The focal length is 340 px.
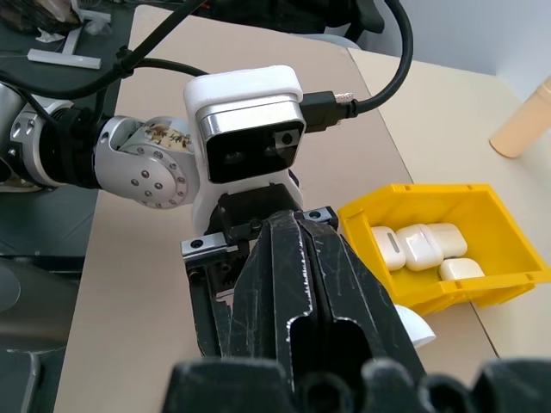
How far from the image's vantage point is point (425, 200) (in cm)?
35.7

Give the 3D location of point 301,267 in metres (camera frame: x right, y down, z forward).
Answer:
(0.006, 0.012, 0.066)

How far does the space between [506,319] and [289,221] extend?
15.33 inches

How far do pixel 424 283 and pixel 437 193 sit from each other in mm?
96

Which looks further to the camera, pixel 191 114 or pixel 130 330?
pixel 130 330

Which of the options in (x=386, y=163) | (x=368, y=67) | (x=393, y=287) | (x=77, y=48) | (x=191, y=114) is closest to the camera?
(x=191, y=114)

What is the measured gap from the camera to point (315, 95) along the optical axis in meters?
0.16

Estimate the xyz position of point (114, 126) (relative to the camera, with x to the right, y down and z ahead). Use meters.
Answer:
(-0.108, -0.055, 0.233)

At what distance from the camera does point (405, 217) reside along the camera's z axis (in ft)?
1.22

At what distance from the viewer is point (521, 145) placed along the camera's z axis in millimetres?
552

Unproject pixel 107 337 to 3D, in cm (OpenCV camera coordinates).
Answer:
(-12.5, 10.0, 25.7)

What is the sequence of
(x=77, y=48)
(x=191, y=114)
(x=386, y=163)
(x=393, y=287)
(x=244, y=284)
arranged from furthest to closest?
(x=77, y=48) → (x=386, y=163) → (x=393, y=287) → (x=191, y=114) → (x=244, y=284)

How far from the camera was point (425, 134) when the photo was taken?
540mm

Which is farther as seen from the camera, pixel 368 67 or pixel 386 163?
pixel 368 67

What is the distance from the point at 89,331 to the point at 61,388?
39mm

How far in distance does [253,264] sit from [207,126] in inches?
2.81

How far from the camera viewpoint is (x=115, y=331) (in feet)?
0.86

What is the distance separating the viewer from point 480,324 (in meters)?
0.35

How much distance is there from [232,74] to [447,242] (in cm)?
33.4

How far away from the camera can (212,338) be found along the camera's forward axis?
142mm

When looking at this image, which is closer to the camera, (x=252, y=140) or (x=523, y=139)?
(x=252, y=140)

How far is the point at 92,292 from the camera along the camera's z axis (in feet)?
0.90

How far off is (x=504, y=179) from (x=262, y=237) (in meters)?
0.57
